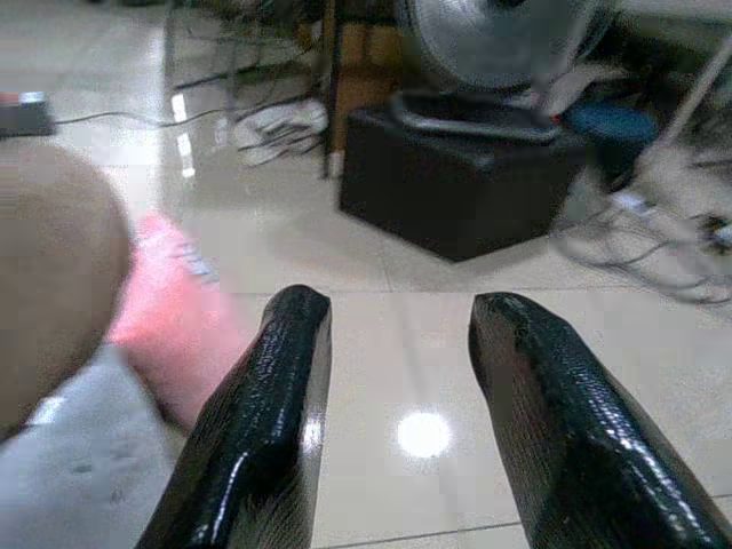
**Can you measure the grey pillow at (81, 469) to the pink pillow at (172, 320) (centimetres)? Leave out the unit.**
19.3

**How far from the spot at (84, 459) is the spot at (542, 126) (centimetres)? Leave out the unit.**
104.8

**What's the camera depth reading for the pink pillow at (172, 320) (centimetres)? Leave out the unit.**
56.7

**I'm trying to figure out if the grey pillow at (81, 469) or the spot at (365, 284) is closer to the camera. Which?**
grey pillow at (81, 469)

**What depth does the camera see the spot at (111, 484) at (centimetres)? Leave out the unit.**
43.5

